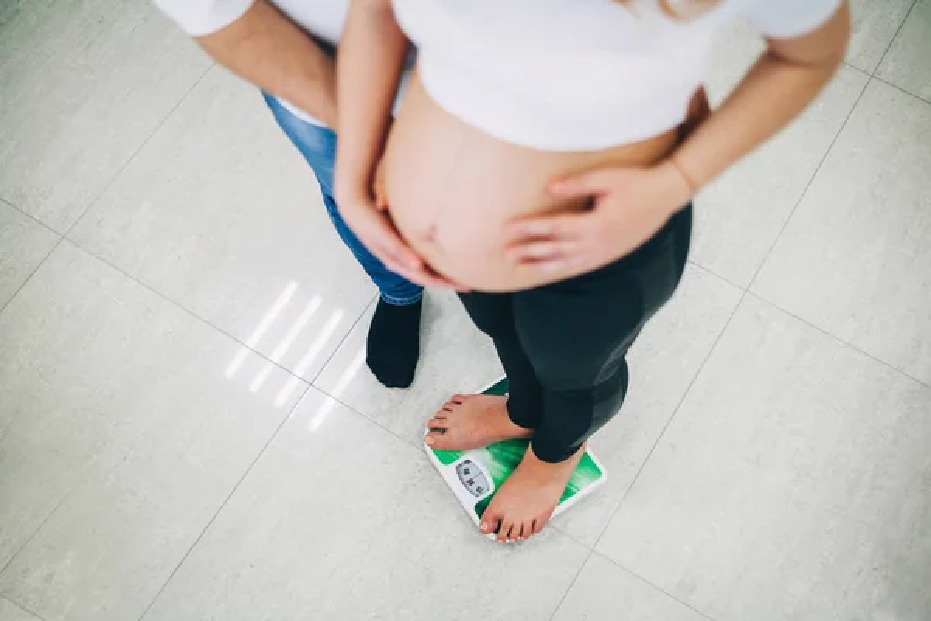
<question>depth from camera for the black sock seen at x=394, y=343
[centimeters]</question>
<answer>It's roughly 219.5 centimeters from the lens.</answer>
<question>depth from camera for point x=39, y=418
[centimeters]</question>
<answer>It's roughly 224.7 centimeters from the lens.</answer>
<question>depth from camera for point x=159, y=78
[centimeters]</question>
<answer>It's roughly 250.4 centimeters from the lens.</answer>
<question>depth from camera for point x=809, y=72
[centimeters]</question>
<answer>It's roughly 134.4 centimeters from the lens.</answer>
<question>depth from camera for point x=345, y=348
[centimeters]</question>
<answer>It's roughly 227.7 centimeters from the lens.</answer>
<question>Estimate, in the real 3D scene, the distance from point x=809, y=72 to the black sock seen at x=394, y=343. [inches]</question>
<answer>About 42.3 inches, straight-line.</answer>
